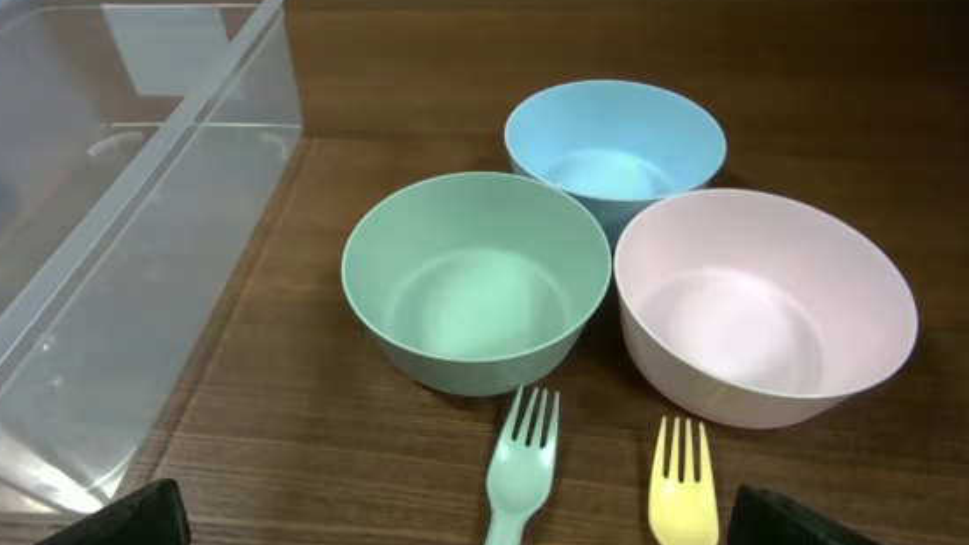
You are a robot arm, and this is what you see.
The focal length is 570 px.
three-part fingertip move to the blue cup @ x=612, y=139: Right by 90 millimetres, up by 12 millimetres, forward by 316 millimetres
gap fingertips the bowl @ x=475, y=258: 227 millimetres
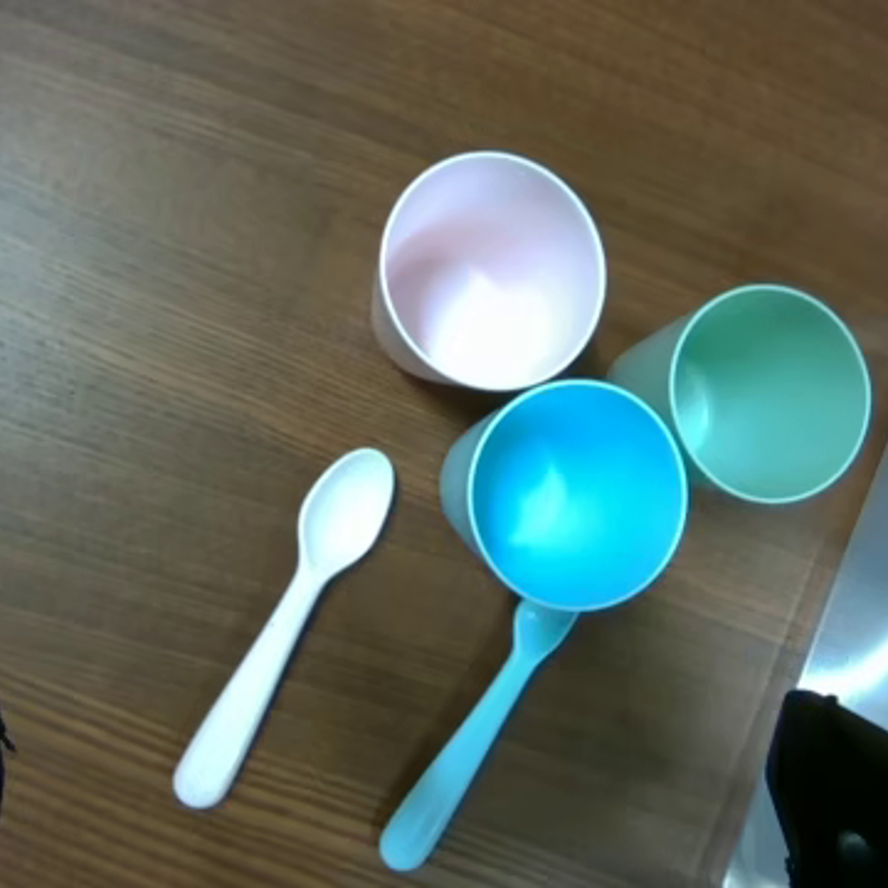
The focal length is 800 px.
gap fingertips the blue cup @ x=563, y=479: 251 millimetres
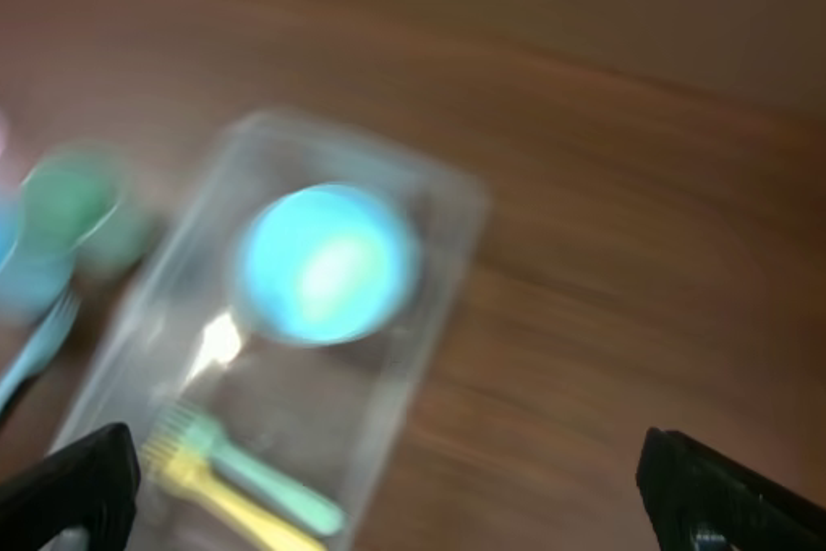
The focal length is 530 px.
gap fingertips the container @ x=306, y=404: 336 millimetres
